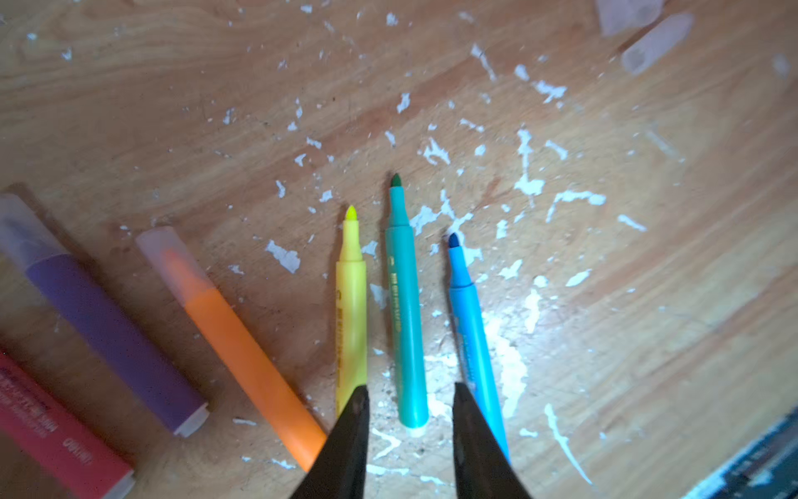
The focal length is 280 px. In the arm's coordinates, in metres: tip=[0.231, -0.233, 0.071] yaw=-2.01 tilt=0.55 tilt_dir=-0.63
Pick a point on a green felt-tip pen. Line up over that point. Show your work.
Green felt-tip pen: pixel (403, 277)
Going straight down, the gripper lands at: (393, 354)
Offset right in the picture ≈ 0.005 m
Offset up in the picture ≈ 0.037 m
Picture right, in the arm's axes = (cos(yaw), sin(yaw)) = (cos(-2.01), sin(-2.01)) = (-0.425, -0.905)
Picture up, in the arm's axes = (-sin(yaw), cos(yaw)) = (0.905, -0.425)
Move = offset right × picture right + offset up × picture up = 0.005 × (-0.425, -0.905) + 0.037 × (0.905, -0.425) = (0.031, -0.020) m
Goal = tip + move = (0.231, -0.233) + (0.031, -0.020) = (0.262, -0.253) m
Distance to move = √(0.031² + (-0.020)²) = 0.037 m
Lined up before moving (within 0.02 m)? 0.037 ≥ 0.02, so no
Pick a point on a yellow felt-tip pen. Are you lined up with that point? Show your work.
Yellow felt-tip pen: pixel (350, 265)
Going straight down, the gripper lands at: (393, 354)
Offset right in the picture ≈ -0.021 m
Offset up in the picture ≈ 0.043 m
Picture right, in the arm's axes = (cos(yaw), sin(yaw)) = (cos(-2.01), sin(-2.01)) = (-0.425, -0.905)
Picture up, in the arm's axes = (-sin(yaw), cos(yaw)) = (0.905, -0.425)
Move = offset right × picture right + offset up × picture up = -0.021 × (-0.425, -0.905) + 0.043 × (0.905, -0.425) = (0.048, 0.001) m
Goal = tip + move = (0.231, -0.233) + (0.048, 0.001) = (0.279, -0.232) m
Distance to move = √(0.048² + 0.001²) = 0.048 m
Lined up (within 0.02 m)? 0.048 ≥ 0.02, so no
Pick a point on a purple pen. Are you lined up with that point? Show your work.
Purple pen: pixel (73, 293)
Going straight down, the gripper lands at: (393, 354)
Offset right in the picture ≈ -0.143 m
Offset up in the picture ≈ 0.032 m
Picture right, in the arm's axes = (cos(yaw), sin(yaw)) = (cos(-2.01), sin(-2.01)) = (-0.425, -0.905)
Picture up, in the arm's axes = (-sin(yaw), cos(yaw)) = (0.905, -0.425)
Move = offset right × picture right + offset up × picture up = -0.143 × (-0.425, -0.905) + 0.032 × (0.905, -0.425) = (0.090, 0.116) m
Goal = tip + move = (0.231, -0.233) + (0.090, 0.116) = (0.321, -0.117) m
Distance to move = √(0.090² + 0.116²) = 0.147 m
Lined up (within 0.02 m)? 0.147 ≥ 0.02, so no
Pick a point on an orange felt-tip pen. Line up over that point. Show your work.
Orange felt-tip pen: pixel (303, 437)
Going straight down, the gripper lands at: (393, 354)
Offset right in the picture ≈ -0.044 m
Offset up in the picture ≈ -0.036 m
Picture right, in the arm's axes = (cos(yaw), sin(yaw)) = (cos(-2.01), sin(-2.01)) = (-0.425, -0.905)
Picture up, in the arm's axes = (-sin(yaw), cos(yaw)) = (0.905, -0.425)
Move = offset right × picture right + offset up × picture up = -0.044 × (-0.425, -0.905) + (-0.036) × (0.905, -0.425) = (-0.014, 0.055) m
Goal = tip + move = (0.231, -0.233) + (-0.014, 0.055) = (0.217, -0.178) m
Distance to move = √((-0.014)² + 0.055²) = 0.057 m
Lined up before moving (within 0.02 m)? 0.057 ≥ 0.02, so no
